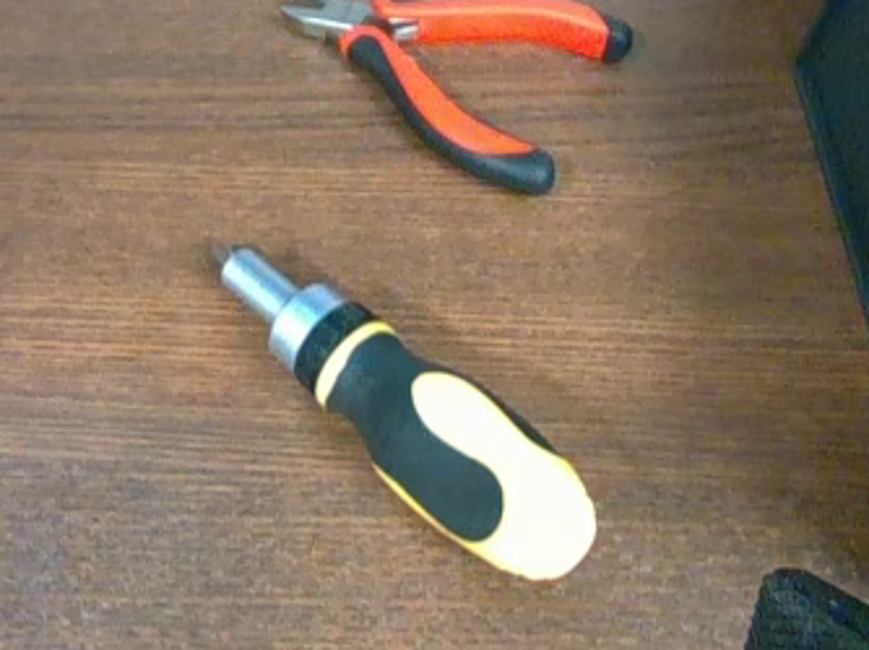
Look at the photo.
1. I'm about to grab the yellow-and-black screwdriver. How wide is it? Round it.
1 inch.
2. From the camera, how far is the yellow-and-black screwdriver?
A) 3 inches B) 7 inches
B)
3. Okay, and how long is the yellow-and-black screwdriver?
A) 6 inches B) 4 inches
B)
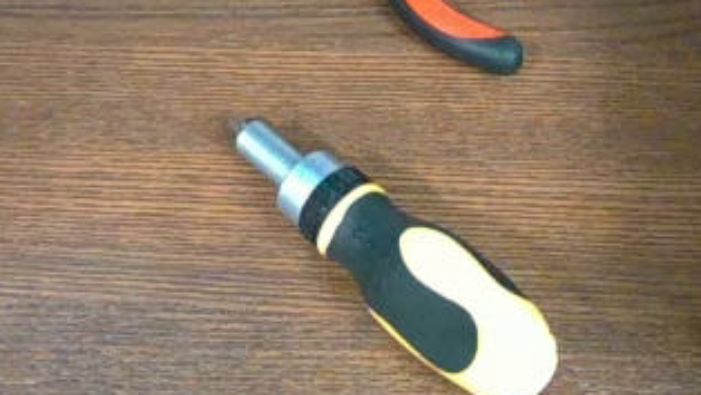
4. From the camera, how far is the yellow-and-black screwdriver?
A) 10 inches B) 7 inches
B)
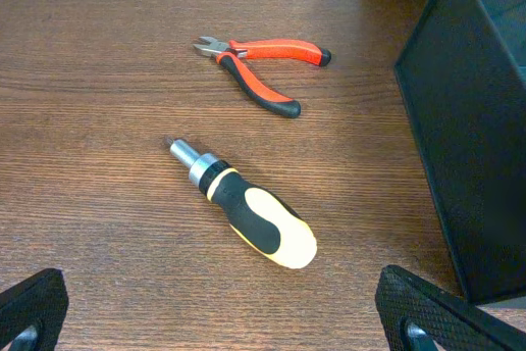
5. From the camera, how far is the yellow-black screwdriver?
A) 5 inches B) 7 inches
B)
